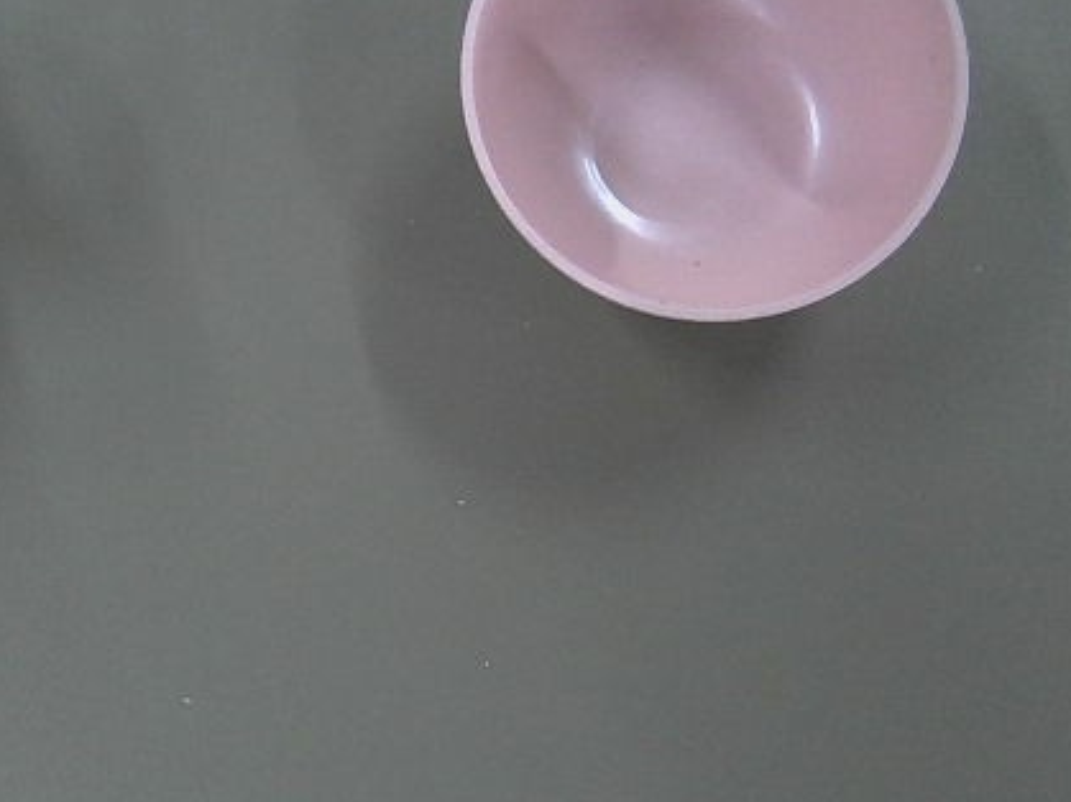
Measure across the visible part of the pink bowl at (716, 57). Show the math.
True size ≈ 13.7 cm
Opposite edges: (463, 76), (967, 76)
Apparent size = 967 − 463 = 504 px
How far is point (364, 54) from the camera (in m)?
0.382
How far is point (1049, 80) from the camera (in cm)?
37.6
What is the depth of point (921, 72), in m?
0.336
